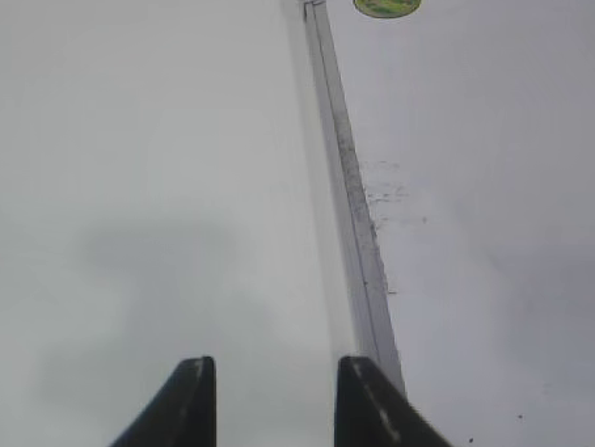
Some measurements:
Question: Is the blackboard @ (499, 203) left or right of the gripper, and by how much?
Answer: 13.9 cm to the right.

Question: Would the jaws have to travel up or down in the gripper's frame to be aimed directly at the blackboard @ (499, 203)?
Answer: Down.

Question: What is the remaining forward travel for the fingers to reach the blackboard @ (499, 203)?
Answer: 27.6 cm.

